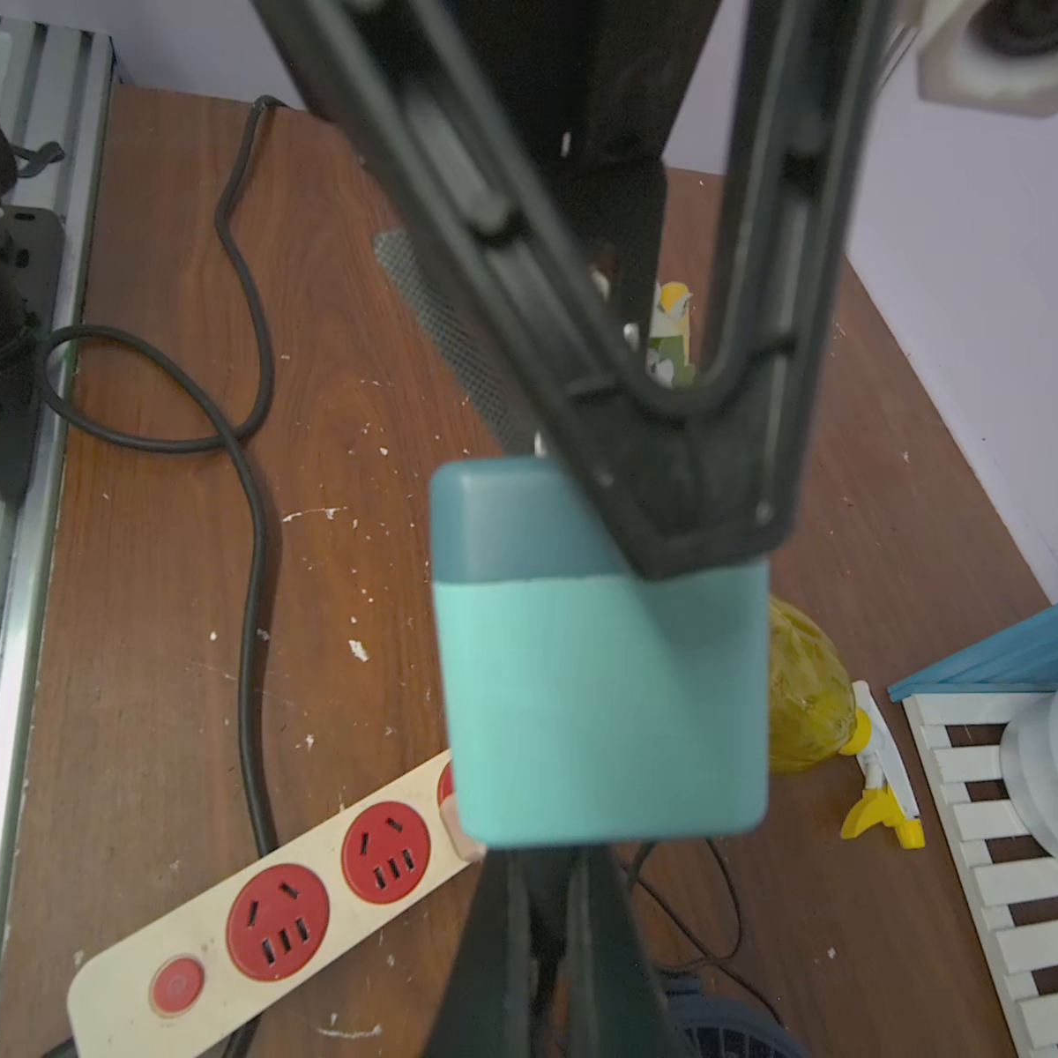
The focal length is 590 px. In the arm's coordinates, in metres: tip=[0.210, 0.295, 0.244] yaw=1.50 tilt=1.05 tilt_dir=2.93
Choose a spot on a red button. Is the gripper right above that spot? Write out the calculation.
Red button: pixel (181, 975)
Spot straight below the gripper: (534, 870)
Error right in the image ≈ -0.089 m
Error up in the image ≈ -0.020 m
Image right, in the arm's axes = (cos(yaw), sin(yaw)) = (cos(1.50), sin(1.50)) = (0.071, 0.997)
Image up, in the arm's axes = (-sin(yaw), cos(yaw)) = (-0.997, 0.071)
Move = error right × image right + error up × image up = -0.089 × (0.071, 0.997) + (-0.020) × (-0.997, 0.071) = (0.014, -0.090) m
Goal = tip + move = (0.210, 0.295) + (0.014, -0.090) = (0.224, 0.205) m
Distance to move = √(0.014² + (-0.090)²) = 0.091 m
Lined up (within 0.02 m)? 0.091 ≥ 0.02, so no
